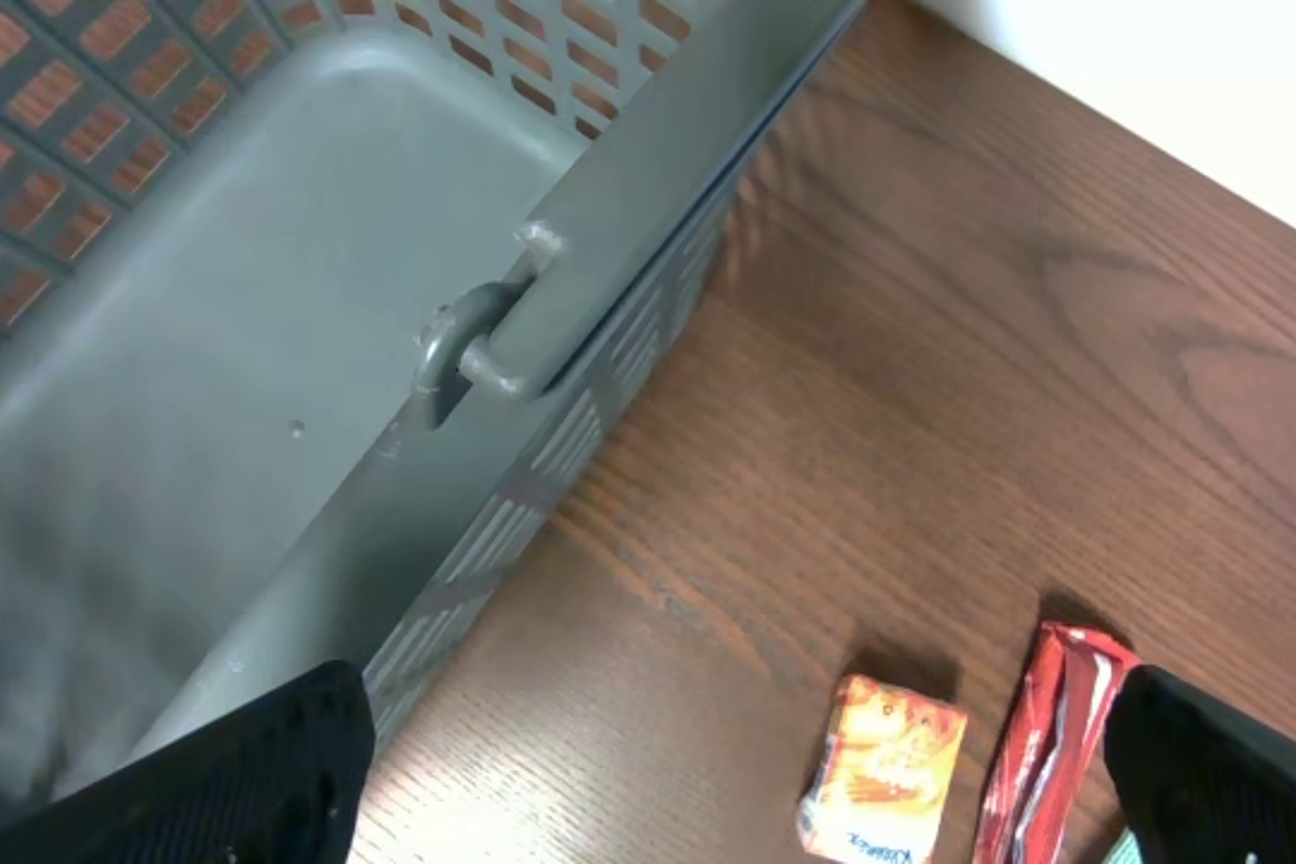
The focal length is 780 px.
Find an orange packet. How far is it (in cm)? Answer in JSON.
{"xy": [874, 802], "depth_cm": 32.1}
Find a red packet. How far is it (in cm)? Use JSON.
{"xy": [1081, 663], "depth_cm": 34.7}
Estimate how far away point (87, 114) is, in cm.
28.4
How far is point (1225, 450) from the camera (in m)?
0.393
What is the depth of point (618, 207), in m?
0.154
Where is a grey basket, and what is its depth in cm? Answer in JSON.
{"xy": [277, 452], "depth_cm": 32.0}
